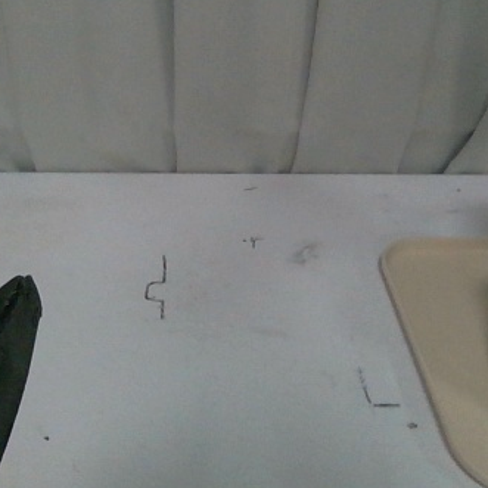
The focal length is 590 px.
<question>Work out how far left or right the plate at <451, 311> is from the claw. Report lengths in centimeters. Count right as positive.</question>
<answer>17.2</answer>
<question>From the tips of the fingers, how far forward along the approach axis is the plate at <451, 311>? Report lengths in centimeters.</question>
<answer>24.7</answer>
